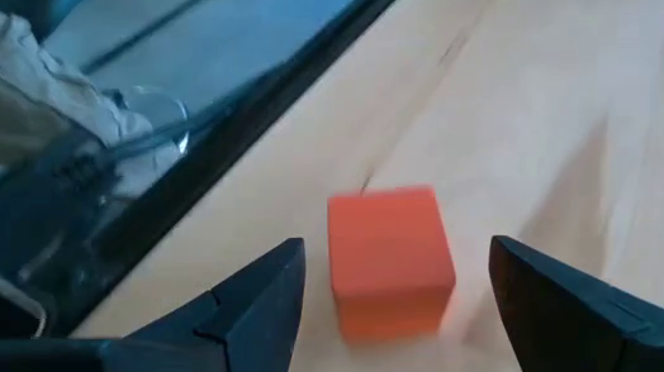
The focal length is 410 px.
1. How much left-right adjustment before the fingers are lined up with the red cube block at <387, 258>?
0.5 centimeters to the left, more or less.
